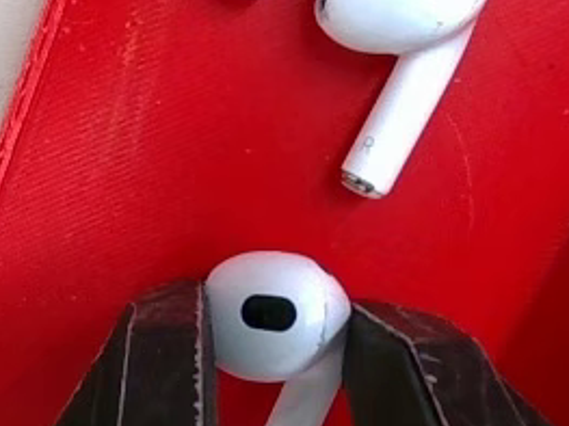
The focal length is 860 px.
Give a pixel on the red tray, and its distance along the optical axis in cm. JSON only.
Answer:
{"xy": [81, 182], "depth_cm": 9.7}

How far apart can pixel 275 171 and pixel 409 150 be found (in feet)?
0.05

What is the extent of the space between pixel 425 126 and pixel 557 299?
2.8 centimetres

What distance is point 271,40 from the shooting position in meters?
0.10

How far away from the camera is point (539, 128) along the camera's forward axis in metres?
0.11

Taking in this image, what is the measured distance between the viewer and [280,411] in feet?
0.35

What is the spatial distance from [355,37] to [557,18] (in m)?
0.03

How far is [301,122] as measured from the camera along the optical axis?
0.330ft

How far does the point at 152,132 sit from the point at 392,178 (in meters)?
0.03

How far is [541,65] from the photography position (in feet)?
0.34

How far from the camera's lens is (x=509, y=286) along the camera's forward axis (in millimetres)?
111

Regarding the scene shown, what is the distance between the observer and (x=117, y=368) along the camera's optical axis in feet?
0.24

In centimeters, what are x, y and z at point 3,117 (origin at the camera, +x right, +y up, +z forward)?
(-3.2, 1.1, 9.5)

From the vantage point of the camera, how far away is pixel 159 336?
0.08 m

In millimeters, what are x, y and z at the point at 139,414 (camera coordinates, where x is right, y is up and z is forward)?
(-12, -16, 68)
